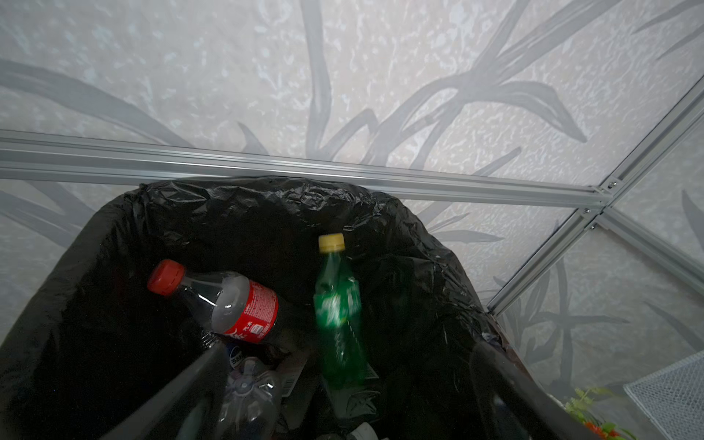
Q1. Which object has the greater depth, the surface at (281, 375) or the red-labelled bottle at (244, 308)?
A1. surface at (281, 375)

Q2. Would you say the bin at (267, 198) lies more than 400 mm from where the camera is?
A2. no

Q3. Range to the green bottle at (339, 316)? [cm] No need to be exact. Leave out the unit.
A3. 29

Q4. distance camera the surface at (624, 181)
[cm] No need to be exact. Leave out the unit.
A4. 48

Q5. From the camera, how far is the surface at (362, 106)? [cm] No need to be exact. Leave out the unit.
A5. 30

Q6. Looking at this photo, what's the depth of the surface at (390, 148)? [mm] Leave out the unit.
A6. 347

